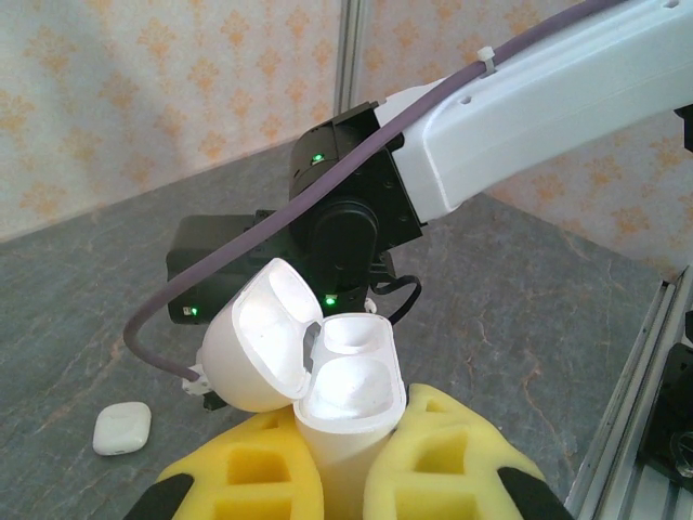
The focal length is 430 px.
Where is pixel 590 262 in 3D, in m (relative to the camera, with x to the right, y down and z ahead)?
(0.389, 0.003, 0.659)

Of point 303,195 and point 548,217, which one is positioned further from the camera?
point 548,217

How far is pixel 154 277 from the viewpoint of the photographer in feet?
1.795

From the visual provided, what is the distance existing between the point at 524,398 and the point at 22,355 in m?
0.533

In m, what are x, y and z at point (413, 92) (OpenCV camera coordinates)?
(0.040, -0.093, 0.234)

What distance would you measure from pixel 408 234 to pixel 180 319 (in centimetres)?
14.8

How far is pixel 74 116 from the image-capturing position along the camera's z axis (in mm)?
585

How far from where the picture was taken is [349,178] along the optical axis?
20.9cm

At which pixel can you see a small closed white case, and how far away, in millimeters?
(120,427), 370 millimeters

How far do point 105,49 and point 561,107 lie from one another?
60.7 centimetres

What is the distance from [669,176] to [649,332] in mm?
255

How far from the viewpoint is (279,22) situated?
0.765m

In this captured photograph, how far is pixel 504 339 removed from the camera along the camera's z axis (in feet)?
1.700

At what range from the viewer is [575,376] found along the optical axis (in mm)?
485

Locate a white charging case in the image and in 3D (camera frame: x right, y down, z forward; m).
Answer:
(349, 374), at (0.002, 0.023, 0.087)

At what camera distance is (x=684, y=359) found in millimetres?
510

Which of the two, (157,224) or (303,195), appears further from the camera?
(157,224)

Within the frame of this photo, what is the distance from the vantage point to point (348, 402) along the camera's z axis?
0.081 metres

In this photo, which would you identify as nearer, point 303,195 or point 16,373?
point 303,195
